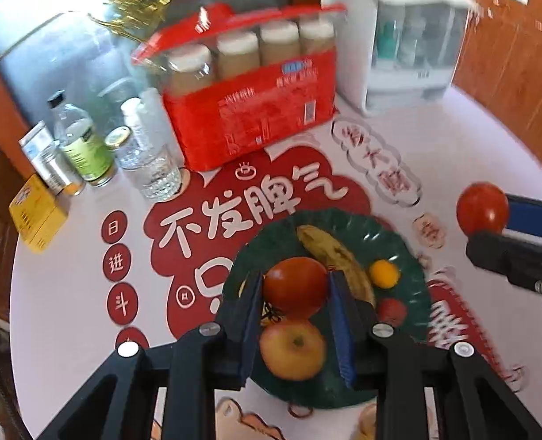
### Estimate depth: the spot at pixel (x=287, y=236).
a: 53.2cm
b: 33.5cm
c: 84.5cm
b

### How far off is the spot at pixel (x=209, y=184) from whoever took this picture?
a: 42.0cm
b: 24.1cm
a

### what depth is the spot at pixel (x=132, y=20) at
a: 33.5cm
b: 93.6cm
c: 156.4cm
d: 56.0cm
a

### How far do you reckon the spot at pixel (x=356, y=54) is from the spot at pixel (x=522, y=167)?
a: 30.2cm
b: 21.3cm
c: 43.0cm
c

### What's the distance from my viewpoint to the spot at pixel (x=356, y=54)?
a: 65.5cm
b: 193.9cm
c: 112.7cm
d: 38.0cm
d

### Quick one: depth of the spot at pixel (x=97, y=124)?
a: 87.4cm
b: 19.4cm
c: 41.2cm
c

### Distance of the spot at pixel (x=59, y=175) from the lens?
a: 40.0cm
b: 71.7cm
a

